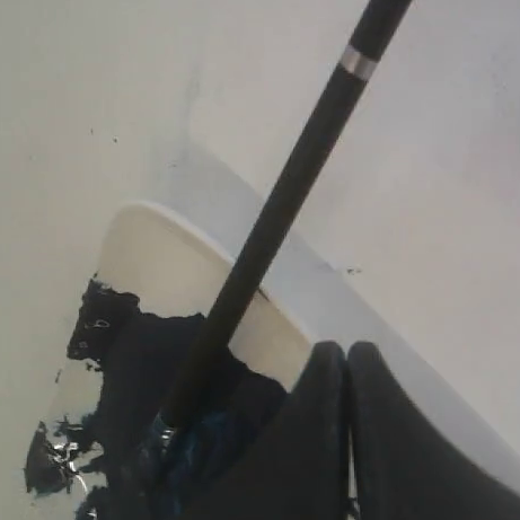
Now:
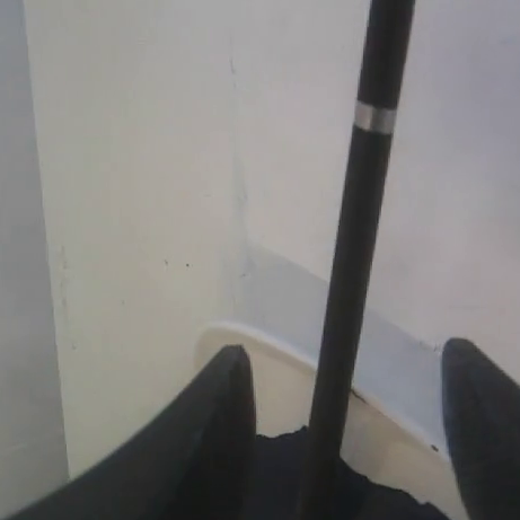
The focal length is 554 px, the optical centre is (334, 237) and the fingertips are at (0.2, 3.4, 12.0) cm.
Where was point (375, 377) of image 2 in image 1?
[280, 282]
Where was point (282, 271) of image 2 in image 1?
[217, 172]
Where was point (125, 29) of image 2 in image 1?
out of view
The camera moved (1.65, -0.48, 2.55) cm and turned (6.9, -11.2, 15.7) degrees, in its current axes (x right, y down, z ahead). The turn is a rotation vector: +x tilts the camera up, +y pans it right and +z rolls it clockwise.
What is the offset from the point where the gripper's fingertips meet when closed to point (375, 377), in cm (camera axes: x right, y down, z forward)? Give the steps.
Same point in image 1: (280, 282)
Lens distortion: small
Without the rotation = (280, 282) rotated by (-6.9, 11.2, -15.7) degrees = (411, 348)
Shift in x = 411 − 375 = 36 px
Pixels from centre = 411 − 334 = 77 px
Depth = (focal length × move right − pixels from centre × move ahead) / shift = (554 × 1.65 − 77 × 2.55) / 36 = (914.1 − 196.35) / 36 = 717.75 / 36 = 19.9 cm
Right of the camera = (x − centre x) × depth / focal length = (375 − 334) × 19.9 / 554 = 1.5 cm
Down from the camera = (y − centre y) × depth / focal length = (377 − 237) × 19.9 / 554 = 5.0 cm
Offset = (right, down, depth) − fingertips = (1.5, 5.0, 19.9) − (0.2, 3.4, 12.0) = (1.3, 1.6, 7.9) cm
Between the fingers? no
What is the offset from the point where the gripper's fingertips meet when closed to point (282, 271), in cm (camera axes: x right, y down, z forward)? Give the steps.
Same point in image 1: (217, 172)
Lens distortion: small
Without the rotation = (217, 172) rotated by (-6.9, 11.2, -15.7) degrees = (322, 258)
Shift in x = 322 − 282 = 40 px
Pixels from centre = 322 − 334 = -12 px
Depth = (focal length × move right − pixels from centre × move ahead) / shift = (554 × 1.65 − (-12) × 2.55) / 40 = (914.1 − (-30.6)) / 40 = 944.7 / 40 = 23.6 cm
Right of the camera = (x − centre x) × depth / focal length = (282 − 334) × 23.6 / 554 = -2.2 cm
Down from the camera = (y − centre y) × depth / focal length = (271 − 237) × 23.6 / 554 = 1.4 cm
Offset = (right, down, depth) − fingertips = (-2.2, 1.4, 23.6) − (0.2, 3.4, 12.0) = (-2.4, -2.0, 11.6) cm
Between the fingers? no
